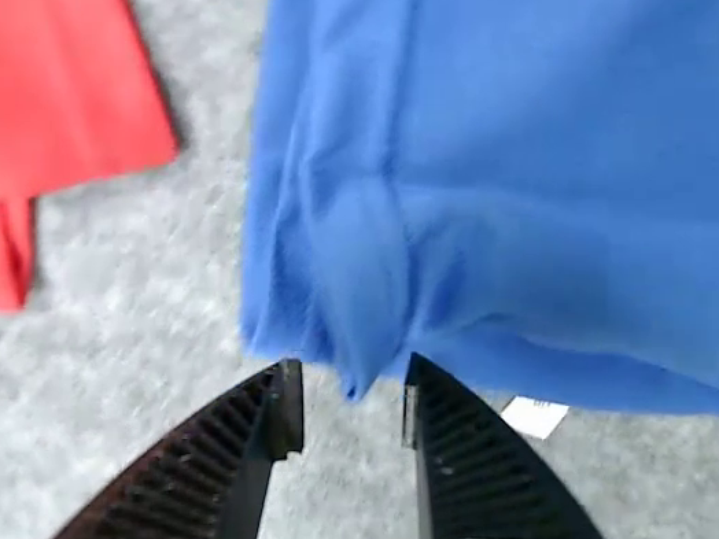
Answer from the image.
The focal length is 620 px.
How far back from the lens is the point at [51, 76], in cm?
About 12.5 centimetres.
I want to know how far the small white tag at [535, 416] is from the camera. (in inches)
About 6.5 inches.
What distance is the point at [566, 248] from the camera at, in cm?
About 14.7 centimetres.
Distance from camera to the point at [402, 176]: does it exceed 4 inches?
Yes.
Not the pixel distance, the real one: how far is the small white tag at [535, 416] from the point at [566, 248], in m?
About 0.046 metres.
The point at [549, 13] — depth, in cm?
About 12.8 centimetres.
